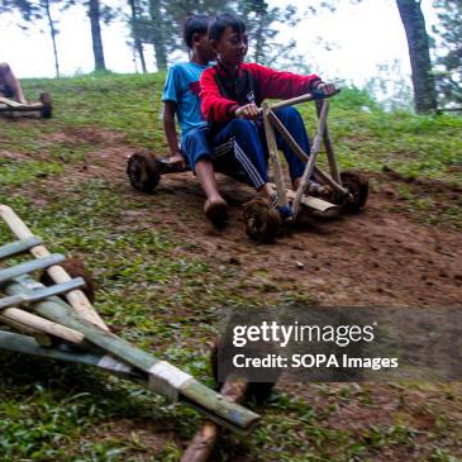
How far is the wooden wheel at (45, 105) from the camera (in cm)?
979.7
